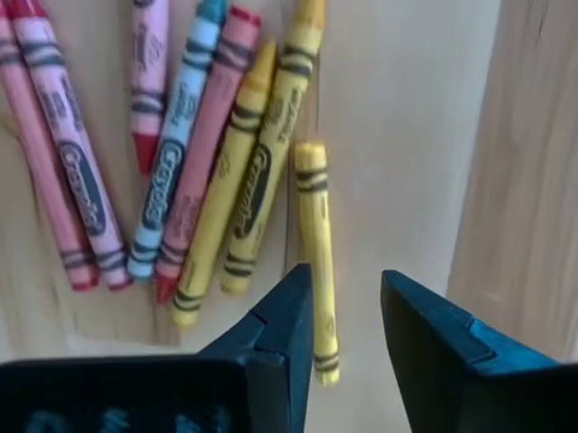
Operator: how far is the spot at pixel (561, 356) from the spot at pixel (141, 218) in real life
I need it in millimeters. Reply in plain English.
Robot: The distance of the spot at pixel (141, 218) from the spot at pixel (561, 356) is about 145 mm.
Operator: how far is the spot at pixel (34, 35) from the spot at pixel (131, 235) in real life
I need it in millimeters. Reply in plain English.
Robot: The distance of the spot at pixel (131, 235) from the spot at pixel (34, 35) is about 62 mm.
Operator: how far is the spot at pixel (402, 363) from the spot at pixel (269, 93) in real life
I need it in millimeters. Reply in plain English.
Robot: The distance of the spot at pixel (269, 93) from the spot at pixel (402, 363) is about 77 mm.
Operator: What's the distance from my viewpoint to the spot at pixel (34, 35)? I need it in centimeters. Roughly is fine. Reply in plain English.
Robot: Along the camera's viewing axis, the spot at pixel (34, 35) is 11 cm out.
